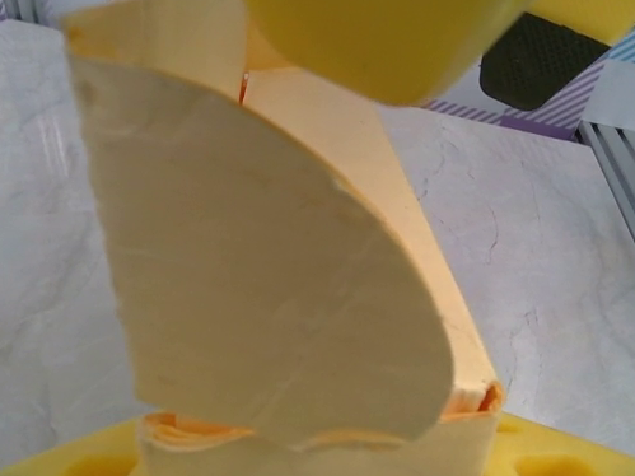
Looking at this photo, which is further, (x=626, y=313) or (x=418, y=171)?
(x=418, y=171)

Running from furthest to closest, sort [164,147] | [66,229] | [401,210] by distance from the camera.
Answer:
1. [66,229]
2. [401,210]
3. [164,147]

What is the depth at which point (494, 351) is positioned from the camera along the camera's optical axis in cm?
28.6

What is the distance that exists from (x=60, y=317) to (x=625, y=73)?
61.5cm

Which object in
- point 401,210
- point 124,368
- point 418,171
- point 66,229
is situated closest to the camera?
point 401,210

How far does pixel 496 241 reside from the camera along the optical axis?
1.228ft

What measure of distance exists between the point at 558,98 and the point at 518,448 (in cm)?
61.7

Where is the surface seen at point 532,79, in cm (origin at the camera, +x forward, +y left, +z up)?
(11.6, -5.0, 3.7)

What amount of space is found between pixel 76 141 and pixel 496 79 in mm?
380

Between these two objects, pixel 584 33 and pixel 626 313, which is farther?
pixel 626 313

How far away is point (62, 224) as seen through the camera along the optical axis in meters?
0.33

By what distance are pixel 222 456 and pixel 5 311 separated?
259mm

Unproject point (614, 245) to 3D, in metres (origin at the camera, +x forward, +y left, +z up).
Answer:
(0.393, -0.236, -0.006)

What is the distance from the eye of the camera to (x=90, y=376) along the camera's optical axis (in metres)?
0.24

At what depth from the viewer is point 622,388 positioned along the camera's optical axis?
275mm

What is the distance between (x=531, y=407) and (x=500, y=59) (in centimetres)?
20.4

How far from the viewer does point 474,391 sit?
5.7cm

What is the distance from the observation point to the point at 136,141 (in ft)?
0.16

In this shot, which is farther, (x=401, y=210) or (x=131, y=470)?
(x=401, y=210)

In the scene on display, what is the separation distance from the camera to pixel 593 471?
63mm

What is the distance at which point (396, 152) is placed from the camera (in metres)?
0.47

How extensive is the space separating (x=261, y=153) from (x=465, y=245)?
337 mm

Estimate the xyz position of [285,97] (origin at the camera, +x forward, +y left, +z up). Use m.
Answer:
(0.137, 0.009, 0.039)
